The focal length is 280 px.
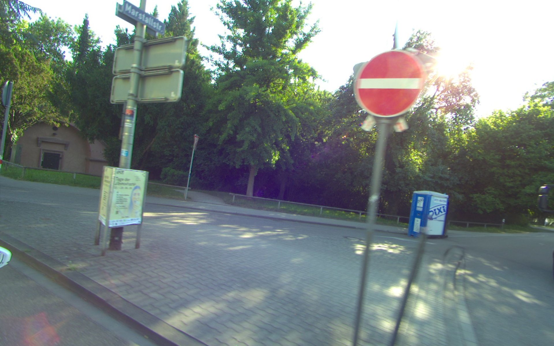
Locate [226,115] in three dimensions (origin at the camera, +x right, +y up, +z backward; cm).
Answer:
(-296, 357, -1614)

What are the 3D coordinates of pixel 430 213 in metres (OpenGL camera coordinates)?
(7.18, -1.49, -13.47)

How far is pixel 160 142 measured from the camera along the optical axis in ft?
46.9

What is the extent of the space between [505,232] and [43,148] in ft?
98.7

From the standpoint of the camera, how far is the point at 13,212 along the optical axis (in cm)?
628

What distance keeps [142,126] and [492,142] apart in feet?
66.4

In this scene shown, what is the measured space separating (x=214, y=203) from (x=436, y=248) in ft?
34.2

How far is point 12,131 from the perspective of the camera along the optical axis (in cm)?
1726

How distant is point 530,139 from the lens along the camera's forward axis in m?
18.7

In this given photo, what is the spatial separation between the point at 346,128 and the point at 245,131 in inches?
233

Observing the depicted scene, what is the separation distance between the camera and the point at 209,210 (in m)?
12.7

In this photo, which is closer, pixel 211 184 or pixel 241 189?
pixel 241 189

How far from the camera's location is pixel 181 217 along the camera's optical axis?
9536 millimetres

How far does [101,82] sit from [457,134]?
2183 cm

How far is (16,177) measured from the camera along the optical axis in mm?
13015

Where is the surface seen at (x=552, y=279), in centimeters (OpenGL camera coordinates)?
(798, -278, -829)

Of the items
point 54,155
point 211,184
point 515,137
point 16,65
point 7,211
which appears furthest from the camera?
point 211,184

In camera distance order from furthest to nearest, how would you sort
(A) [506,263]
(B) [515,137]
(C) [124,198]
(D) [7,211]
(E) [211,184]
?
1. (E) [211,184]
2. (B) [515,137]
3. (A) [506,263]
4. (D) [7,211]
5. (C) [124,198]

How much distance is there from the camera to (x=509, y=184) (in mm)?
17540

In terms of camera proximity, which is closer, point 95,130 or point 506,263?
point 506,263

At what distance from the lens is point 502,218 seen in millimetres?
20827

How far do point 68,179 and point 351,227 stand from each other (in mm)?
14109

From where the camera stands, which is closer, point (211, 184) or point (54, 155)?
point (54, 155)
